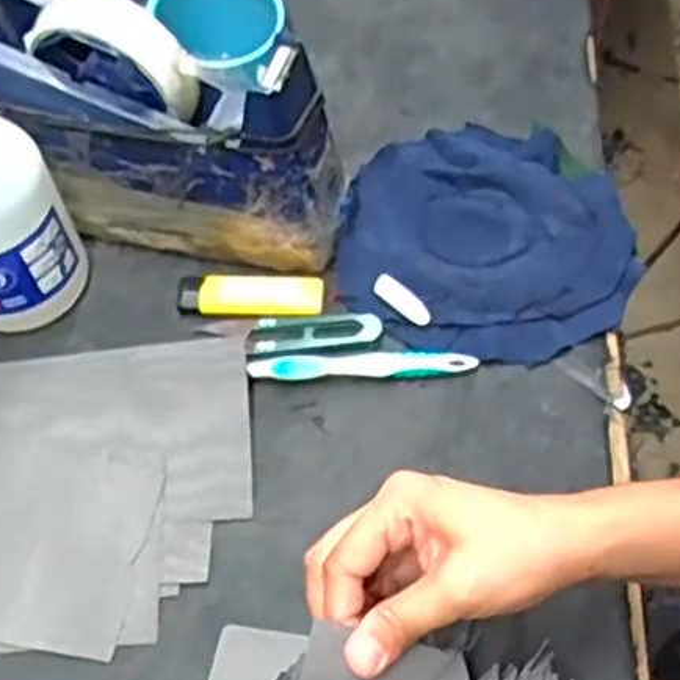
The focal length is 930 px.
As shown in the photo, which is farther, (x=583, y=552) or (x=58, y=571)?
(x=58, y=571)

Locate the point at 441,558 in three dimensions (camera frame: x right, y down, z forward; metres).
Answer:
(0.040, 0.086, 0.355)

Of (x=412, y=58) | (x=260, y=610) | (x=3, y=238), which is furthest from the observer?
(x=412, y=58)

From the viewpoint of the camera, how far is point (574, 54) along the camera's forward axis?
0.640m

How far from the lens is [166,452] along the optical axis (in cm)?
48.6

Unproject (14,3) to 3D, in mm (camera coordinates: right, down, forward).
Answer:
(-169, -172, 532)

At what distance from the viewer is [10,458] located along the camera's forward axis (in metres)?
0.492

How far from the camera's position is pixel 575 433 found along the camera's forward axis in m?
0.483

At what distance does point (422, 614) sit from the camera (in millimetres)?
348

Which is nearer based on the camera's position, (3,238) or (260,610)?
(260,610)

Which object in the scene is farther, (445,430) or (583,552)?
(445,430)

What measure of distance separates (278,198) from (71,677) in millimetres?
264

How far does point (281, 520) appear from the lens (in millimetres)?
467

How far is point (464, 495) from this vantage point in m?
0.366

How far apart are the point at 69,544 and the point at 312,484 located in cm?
12.5

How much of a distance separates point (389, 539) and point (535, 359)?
18.9cm

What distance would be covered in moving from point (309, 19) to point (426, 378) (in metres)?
0.291

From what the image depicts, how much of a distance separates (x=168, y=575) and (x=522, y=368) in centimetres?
21.7

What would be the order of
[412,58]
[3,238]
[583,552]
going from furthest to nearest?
[412,58]
[3,238]
[583,552]

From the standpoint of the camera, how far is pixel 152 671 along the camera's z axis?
428 millimetres

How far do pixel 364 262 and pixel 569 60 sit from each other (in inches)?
8.55

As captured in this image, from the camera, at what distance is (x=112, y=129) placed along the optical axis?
50.9 cm

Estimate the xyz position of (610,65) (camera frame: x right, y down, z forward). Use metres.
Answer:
(0.519, -0.512, 1.840)
